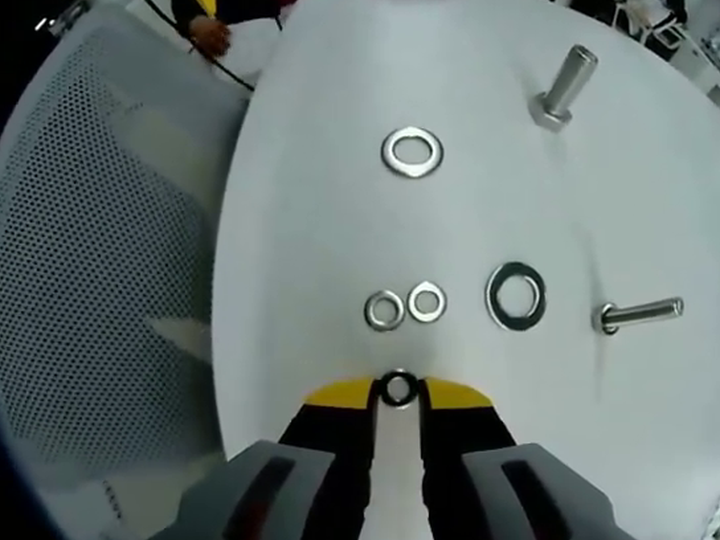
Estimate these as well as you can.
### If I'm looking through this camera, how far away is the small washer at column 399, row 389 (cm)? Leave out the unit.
12.4

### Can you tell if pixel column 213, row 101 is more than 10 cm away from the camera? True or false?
True

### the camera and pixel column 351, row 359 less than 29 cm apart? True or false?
True

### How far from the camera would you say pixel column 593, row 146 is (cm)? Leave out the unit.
14.1

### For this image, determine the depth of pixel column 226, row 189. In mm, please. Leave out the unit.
160

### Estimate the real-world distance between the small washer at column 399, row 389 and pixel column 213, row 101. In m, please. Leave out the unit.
0.223

